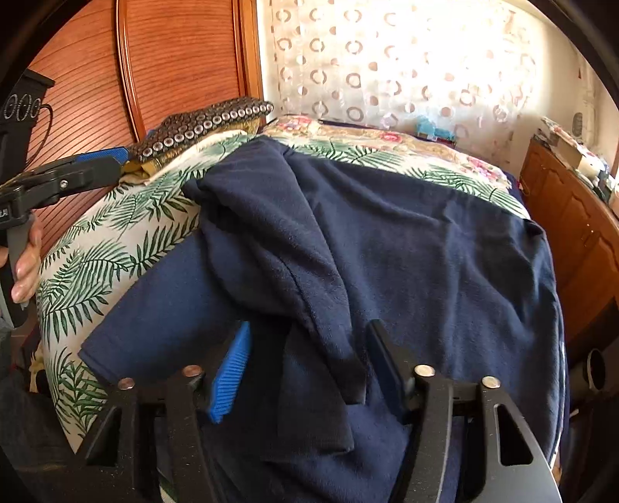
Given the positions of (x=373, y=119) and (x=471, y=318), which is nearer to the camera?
(x=471, y=318)

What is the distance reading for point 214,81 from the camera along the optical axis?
0.875 meters

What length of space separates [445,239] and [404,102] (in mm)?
1927

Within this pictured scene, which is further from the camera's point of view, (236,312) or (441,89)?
(441,89)

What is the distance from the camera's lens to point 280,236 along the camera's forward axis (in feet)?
0.436

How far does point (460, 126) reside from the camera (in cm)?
135.7

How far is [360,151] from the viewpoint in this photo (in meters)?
0.313

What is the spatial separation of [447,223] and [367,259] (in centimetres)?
8.8

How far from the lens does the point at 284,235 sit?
133 mm

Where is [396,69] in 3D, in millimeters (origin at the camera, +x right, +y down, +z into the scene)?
(682, -1499, 1289)

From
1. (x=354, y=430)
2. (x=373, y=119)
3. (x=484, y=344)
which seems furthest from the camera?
(x=373, y=119)

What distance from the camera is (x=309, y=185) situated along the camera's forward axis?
8.62 inches

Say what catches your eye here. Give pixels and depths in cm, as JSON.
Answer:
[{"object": "dark blue garment", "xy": [387, 252], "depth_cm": 16.5}]

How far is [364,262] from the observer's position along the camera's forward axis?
0.523 ft

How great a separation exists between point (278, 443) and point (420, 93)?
2.091 meters

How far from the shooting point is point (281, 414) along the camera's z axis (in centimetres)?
8.9

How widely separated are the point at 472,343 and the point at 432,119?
2.001 m

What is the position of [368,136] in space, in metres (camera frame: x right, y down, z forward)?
(0.326, -0.697, 1.143)
